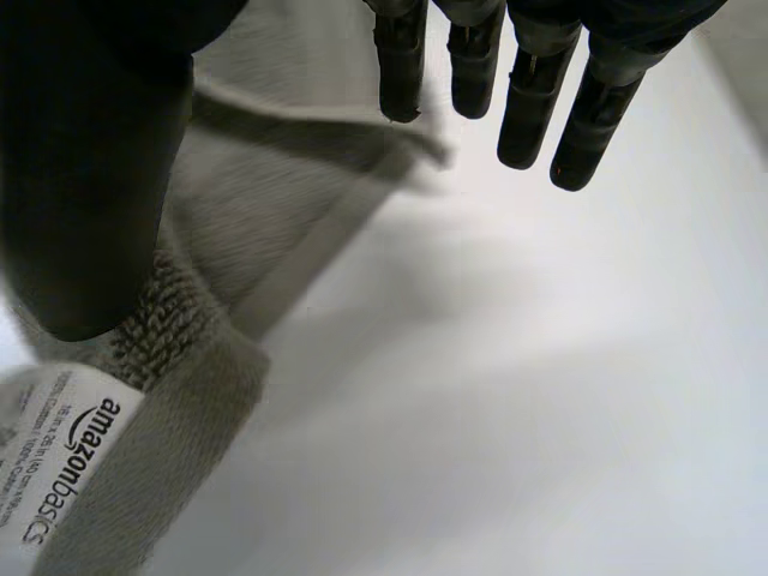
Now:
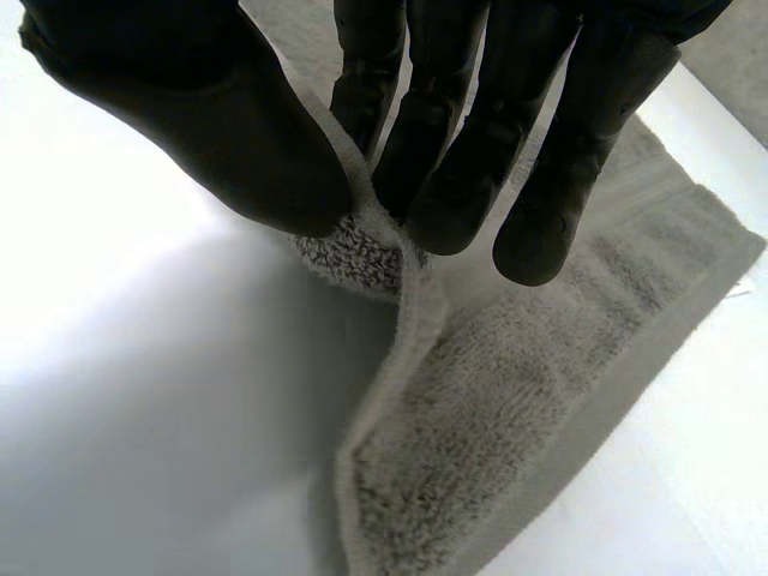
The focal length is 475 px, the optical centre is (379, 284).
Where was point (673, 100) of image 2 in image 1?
[715, 177]
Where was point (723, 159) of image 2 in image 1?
[745, 247]
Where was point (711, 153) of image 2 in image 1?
[734, 239]
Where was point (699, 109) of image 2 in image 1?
[741, 189]
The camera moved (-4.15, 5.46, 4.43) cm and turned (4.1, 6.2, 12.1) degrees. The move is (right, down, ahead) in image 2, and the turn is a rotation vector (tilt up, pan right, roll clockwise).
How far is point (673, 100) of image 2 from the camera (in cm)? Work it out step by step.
Match in image 1: (715, 177)
Lens distortion: small
Corrected for the turn = (715, 177) rotated by (-4.1, -6.2, -12.1) degrees = (615, 160)
Shift in y = 160 − 100 = 60 px
Pixels from centre = 160 − 284 = -124 px
Depth = (focal length × move down − pixels from centre × move ahead) ÷ shift = (475 × 5.46 − (-124) × 4.43) ÷ 60 = (2593.5 − (-549.32)) ÷ 60 = 3142.82 ÷ 60 = 52.4 cm
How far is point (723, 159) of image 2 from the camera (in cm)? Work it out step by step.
Match in image 1: (745, 247)
Lens distortion: small
Corrected for the turn = (745, 247) rotated by (-4.1, -6.2, -12.1) degrees = (656, 217)
Shift in x = 656 − 723 = -67 px
Pixels from centre = 656 − 379 = 277 px
Depth = (focal length × move right − pixels from centre × move ahead) ÷ shift = (475 × (-4.15) − 277 × 4.43) ÷ (-67) = (-1971.25 − 1227.11) ÷ (-67) = -3198.36 ÷ (-67) = 47.7 cm
